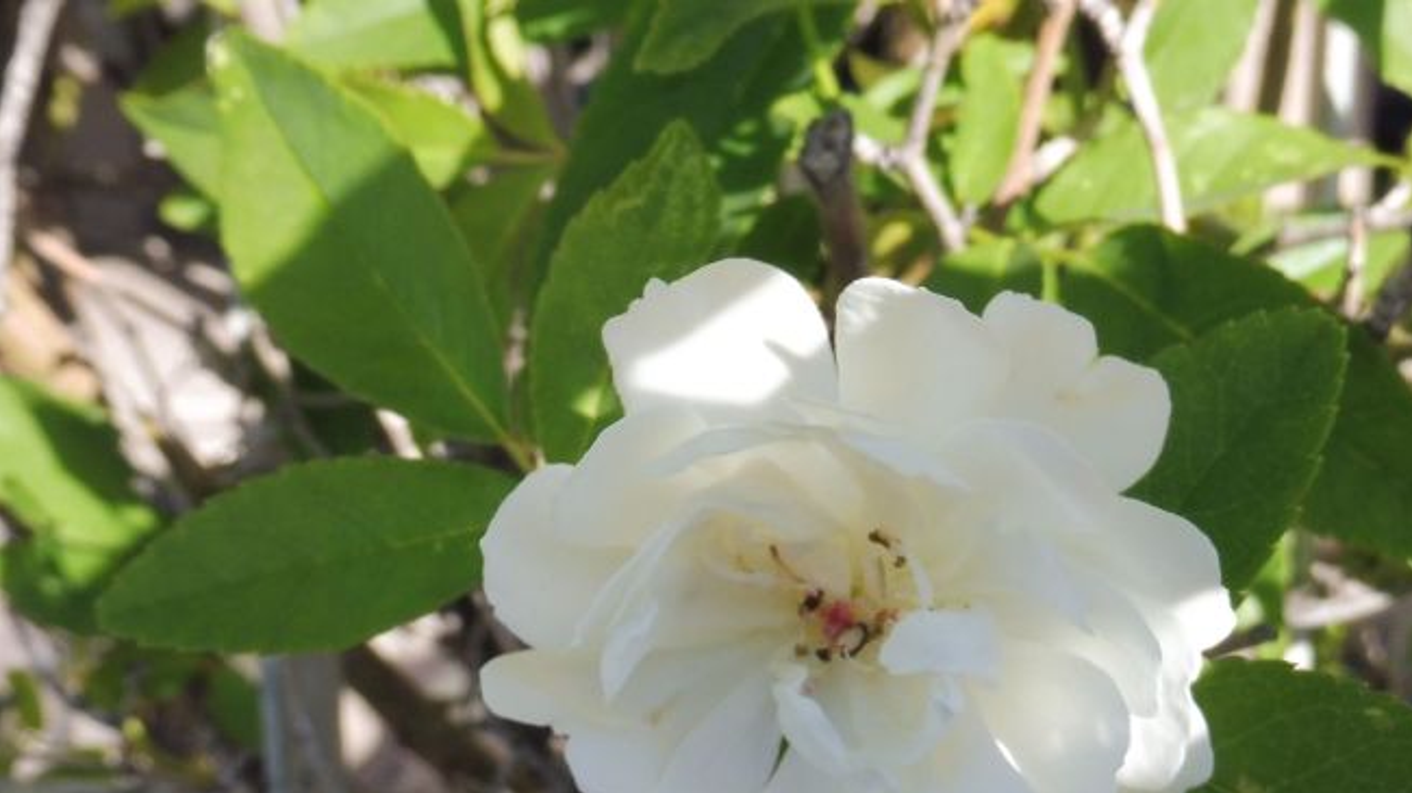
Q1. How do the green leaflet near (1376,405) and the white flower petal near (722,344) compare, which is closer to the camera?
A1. The white flower petal

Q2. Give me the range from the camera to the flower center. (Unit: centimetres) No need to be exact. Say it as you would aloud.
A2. Twenty centimetres

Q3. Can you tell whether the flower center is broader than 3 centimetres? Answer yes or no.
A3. No

